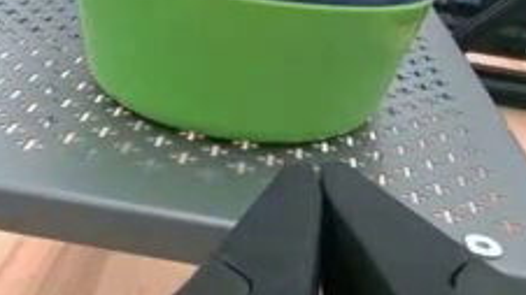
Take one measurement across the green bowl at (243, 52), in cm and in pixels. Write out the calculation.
Physical size ≈ 9.3 cm
Edges: (83, 32), (391, 80)
Size in the image = √((391 - 83)² + (80 - 32)²) = 312 px
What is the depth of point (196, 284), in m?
0.069
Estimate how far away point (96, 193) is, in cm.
18.3
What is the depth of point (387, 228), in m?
0.082
